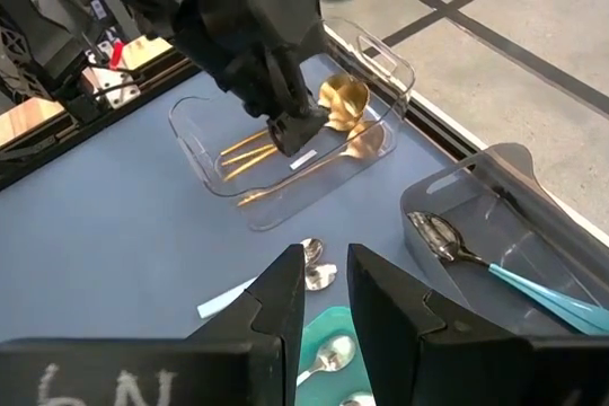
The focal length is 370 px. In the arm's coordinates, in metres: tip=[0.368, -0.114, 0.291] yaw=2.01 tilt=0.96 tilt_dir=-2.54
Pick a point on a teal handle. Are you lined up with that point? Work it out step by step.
Teal handle: pixel (497, 271)
Going straight down, the gripper lands at: (378, 385)
Offset right in the image ≈ 0.127 m
Offset up in the image ≈ 0.095 m
Image right, in the arm's axes = (cos(yaw), sin(yaw)) = (cos(2.01), sin(2.01)) = (-0.425, 0.905)
Image up, in the arm's axes = (-sin(yaw), cos(yaw)) = (-0.905, -0.425)
Move = offset right × image right + offset up × image up = 0.127 × (-0.425, 0.905) + 0.095 × (-0.905, -0.425) = (-0.140, 0.075) m
New position = tip + move = (0.368, -0.114) + (-0.140, 0.075) = (0.228, -0.039) m
Length of the move = √((-0.140)² + 0.075²) = 0.159 m
Lined up (within 0.02 m)? 0.159 ≥ 0.02, so no
